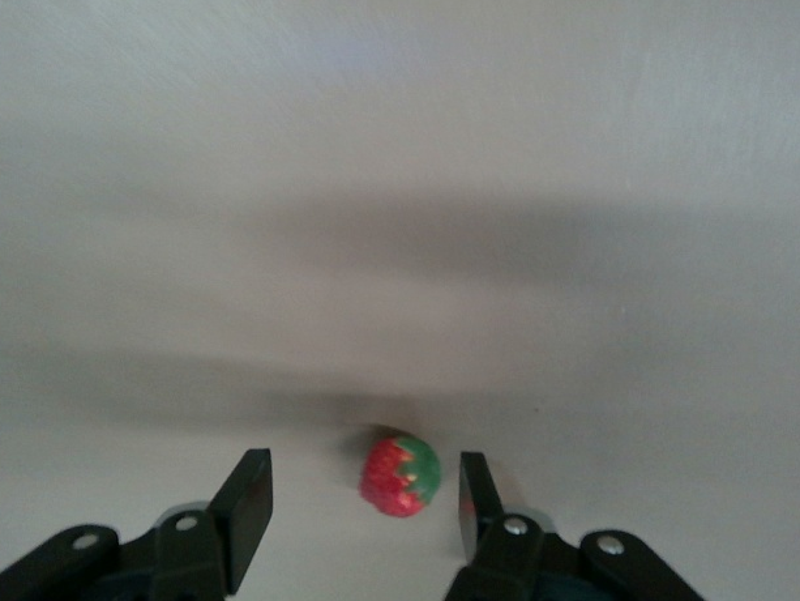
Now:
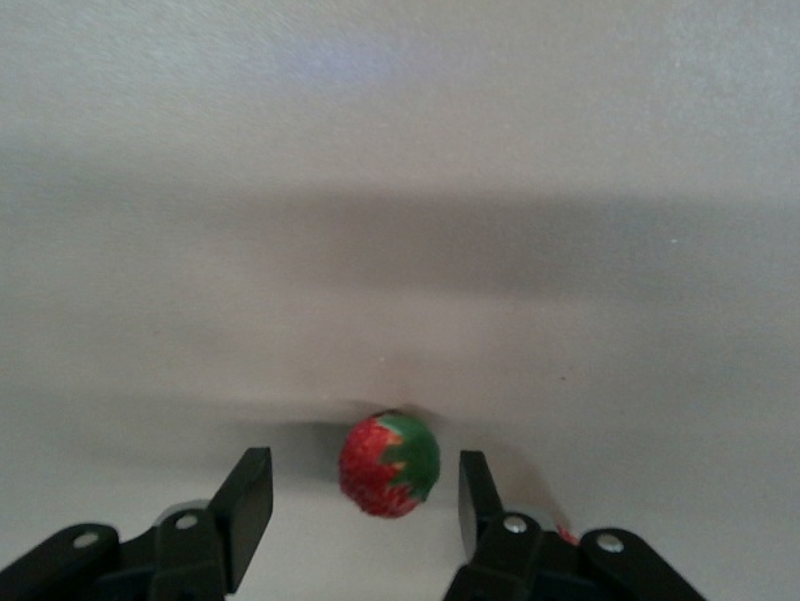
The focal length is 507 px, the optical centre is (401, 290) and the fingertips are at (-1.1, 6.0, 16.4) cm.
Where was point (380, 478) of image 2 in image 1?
[396, 487]
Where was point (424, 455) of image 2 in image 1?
[431, 465]
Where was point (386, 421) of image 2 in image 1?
[399, 442]
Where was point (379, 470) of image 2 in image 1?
[396, 481]
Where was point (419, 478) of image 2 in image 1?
[426, 485]
